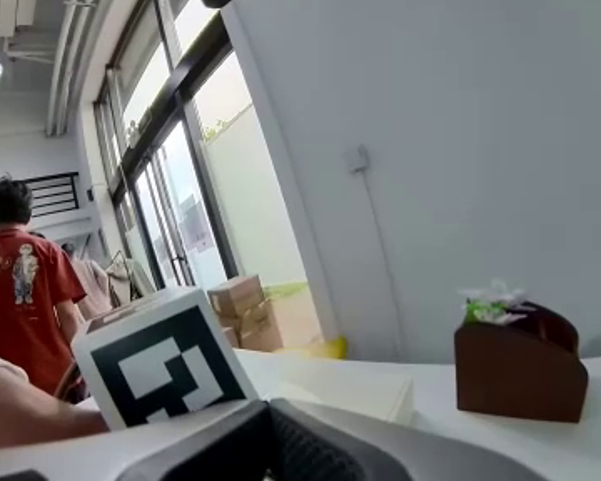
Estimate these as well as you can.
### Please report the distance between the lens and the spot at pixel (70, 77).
Around 290.8 cm

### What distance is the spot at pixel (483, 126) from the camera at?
Around 67.8 cm

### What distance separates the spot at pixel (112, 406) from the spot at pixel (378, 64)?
Around 107.9 cm

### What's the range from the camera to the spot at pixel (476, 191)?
Around 72.6 cm

